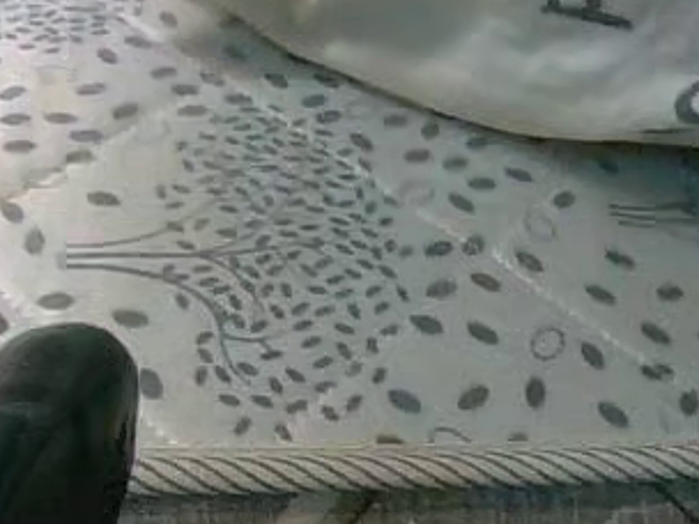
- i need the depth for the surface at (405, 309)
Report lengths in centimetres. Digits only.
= 25
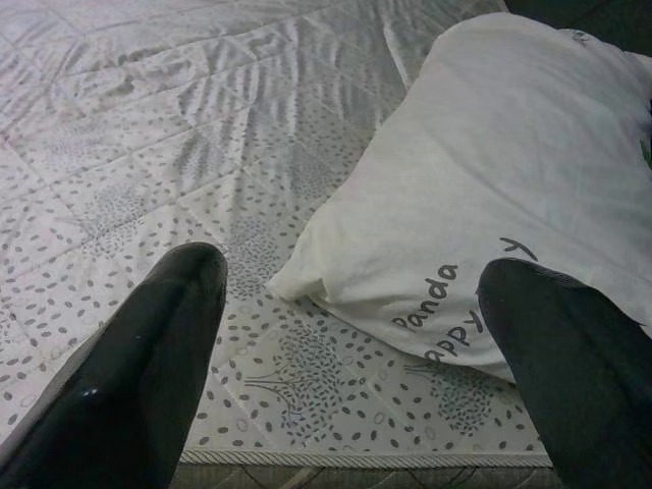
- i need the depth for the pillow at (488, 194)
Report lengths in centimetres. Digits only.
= 37
